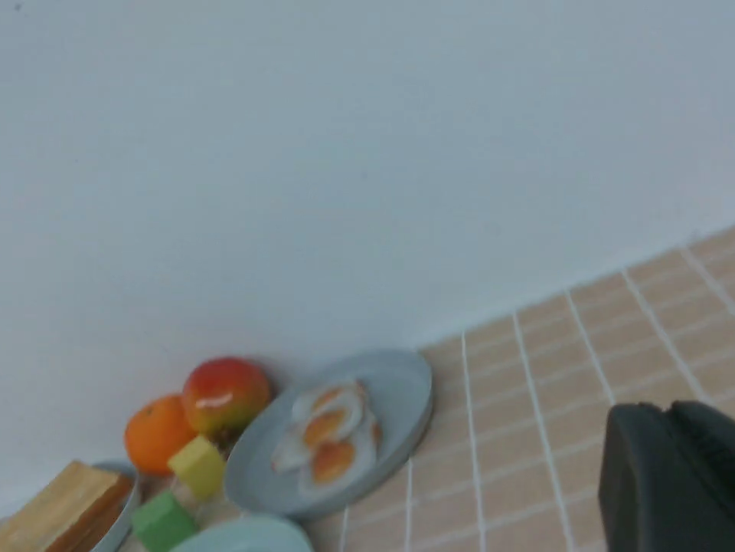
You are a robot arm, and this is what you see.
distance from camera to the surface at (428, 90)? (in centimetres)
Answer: roughly 53.2 centimetres
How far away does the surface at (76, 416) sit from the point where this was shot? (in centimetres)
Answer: roughly 71.2 centimetres
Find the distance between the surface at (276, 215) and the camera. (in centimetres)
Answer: roughly 59.0 centimetres
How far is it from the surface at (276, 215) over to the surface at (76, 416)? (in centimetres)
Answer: roughly 31.6 centimetres
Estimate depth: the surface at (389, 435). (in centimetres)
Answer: roughly 51.7 centimetres
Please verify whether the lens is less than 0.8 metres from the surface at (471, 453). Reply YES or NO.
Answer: YES
